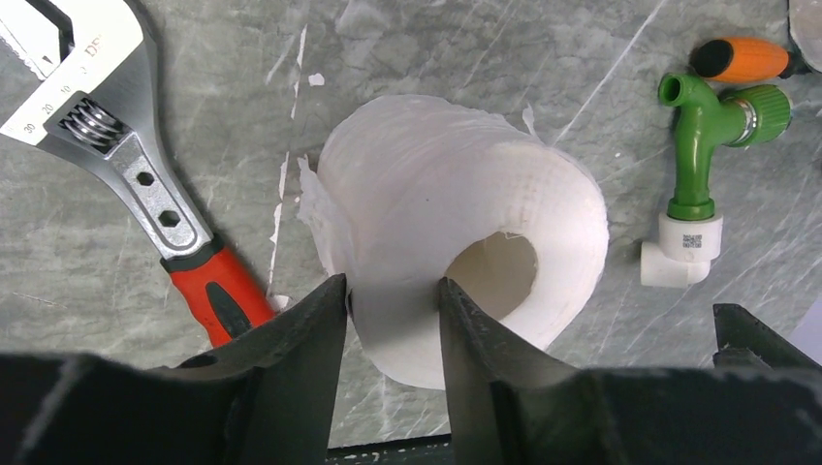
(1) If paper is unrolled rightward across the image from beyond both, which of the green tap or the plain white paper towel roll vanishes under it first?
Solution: The plain white paper towel roll
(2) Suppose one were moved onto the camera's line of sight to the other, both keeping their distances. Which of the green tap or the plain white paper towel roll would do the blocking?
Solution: The plain white paper towel roll
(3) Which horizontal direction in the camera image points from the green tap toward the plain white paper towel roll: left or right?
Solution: Left
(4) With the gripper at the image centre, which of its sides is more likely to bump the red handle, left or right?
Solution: Left
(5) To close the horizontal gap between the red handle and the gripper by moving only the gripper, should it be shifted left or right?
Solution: Left
